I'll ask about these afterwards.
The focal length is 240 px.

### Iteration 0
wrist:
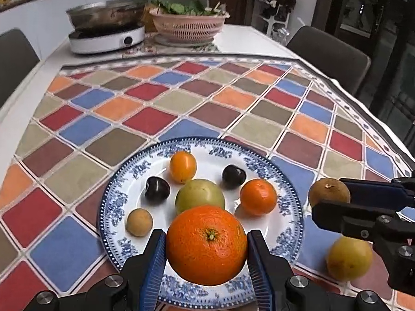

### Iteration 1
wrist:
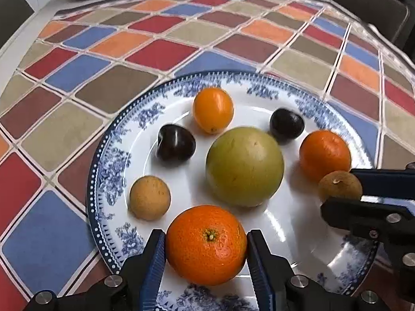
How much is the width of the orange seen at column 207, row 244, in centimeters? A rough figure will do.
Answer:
4 centimeters, roughly.
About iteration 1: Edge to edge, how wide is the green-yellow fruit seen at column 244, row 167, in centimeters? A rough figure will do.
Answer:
That'd be about 5 centimeters.
